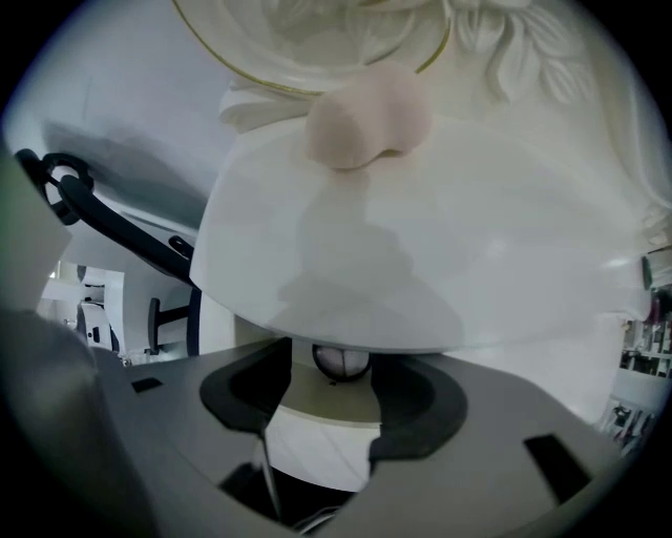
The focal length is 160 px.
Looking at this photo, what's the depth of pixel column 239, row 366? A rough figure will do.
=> 5 centimetres
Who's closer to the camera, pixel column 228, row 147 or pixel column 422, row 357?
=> Pixel column 422, row 357
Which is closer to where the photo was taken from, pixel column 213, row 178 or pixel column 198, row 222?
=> Pixel column 213, row 178
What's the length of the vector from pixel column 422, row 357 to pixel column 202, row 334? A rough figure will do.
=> 31 centimetres
